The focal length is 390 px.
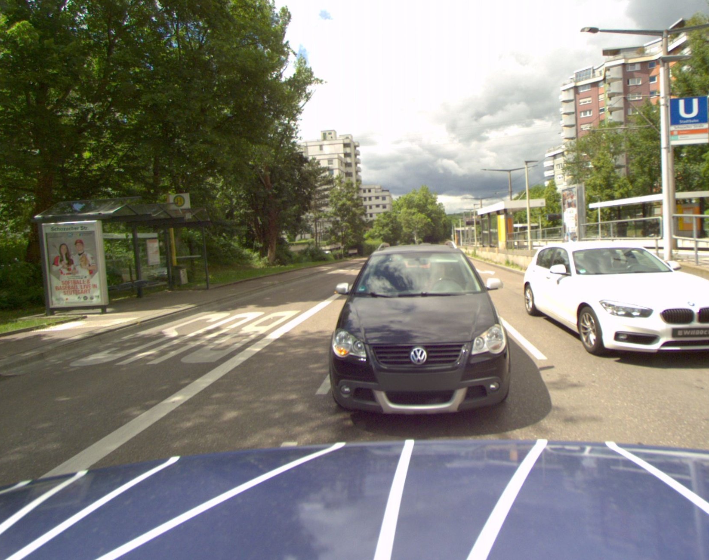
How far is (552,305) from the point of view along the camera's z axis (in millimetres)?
5876

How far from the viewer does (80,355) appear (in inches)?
285

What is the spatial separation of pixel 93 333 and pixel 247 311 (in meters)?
3.33

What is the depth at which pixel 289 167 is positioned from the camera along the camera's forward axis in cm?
3179

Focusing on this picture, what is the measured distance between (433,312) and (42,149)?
12775 millimetres

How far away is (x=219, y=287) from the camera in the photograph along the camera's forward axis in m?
16.2

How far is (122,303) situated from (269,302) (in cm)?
530

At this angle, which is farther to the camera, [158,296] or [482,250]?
[482,250]

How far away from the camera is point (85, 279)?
10190 mm

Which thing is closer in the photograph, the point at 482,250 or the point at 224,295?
the point at 224,295

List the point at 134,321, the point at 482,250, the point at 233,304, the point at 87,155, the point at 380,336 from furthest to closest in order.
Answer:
the point at 482,250 → the point at 87,155 → the point at 233,304 → the point at 134,321 → the point at 380,336

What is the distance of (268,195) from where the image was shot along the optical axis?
27913 millimetres

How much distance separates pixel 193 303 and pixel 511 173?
131 ft

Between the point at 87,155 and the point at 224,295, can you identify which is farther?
the point at 87,155

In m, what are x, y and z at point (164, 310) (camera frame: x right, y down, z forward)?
(-4.80, 0.73, 11.13)

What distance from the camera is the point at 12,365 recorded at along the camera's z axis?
21.7 feet

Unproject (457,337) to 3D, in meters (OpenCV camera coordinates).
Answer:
(0.92, 0.50, 3.35)

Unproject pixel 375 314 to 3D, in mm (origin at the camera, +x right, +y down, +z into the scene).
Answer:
(248, 336, 3981)

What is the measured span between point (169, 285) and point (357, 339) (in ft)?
51.4

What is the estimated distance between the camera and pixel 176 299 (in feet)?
44.9

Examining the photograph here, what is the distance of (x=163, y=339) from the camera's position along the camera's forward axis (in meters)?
8.17

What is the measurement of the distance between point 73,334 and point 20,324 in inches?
92.9

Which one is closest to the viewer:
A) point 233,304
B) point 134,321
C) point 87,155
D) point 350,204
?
point 134,321
